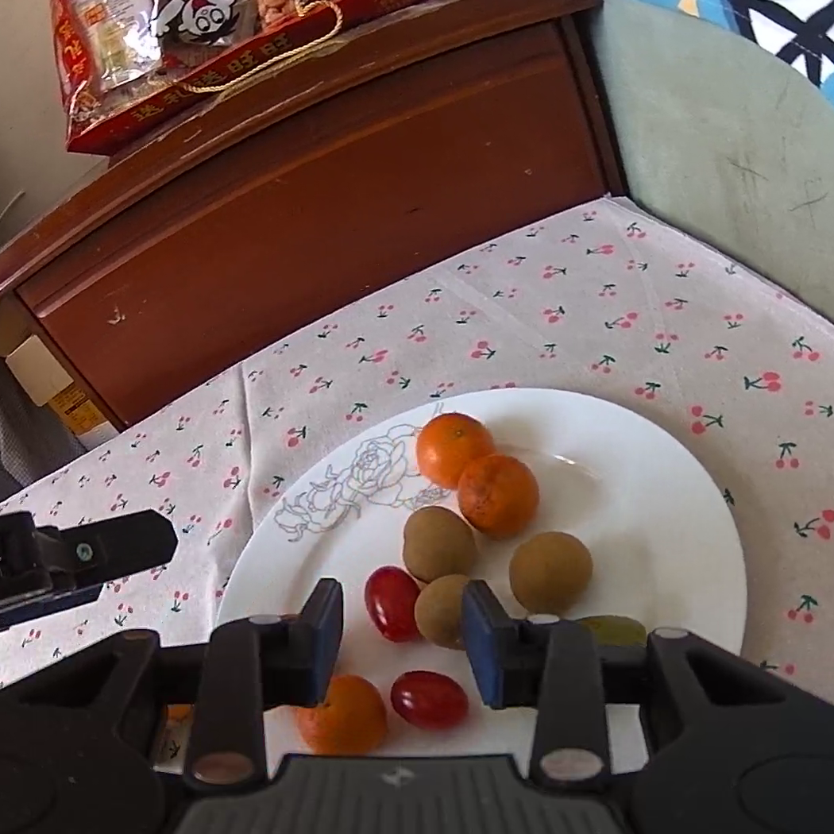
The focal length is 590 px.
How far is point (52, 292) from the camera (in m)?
0.374
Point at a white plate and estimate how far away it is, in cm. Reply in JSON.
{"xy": [618, 481], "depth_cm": 21.6}
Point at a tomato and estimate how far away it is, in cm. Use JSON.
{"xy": [428, 700], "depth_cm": 17.4}
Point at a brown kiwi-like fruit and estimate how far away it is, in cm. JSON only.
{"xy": [437, 535], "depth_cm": 21.1}
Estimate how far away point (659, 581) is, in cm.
18.3
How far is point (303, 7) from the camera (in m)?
0.408
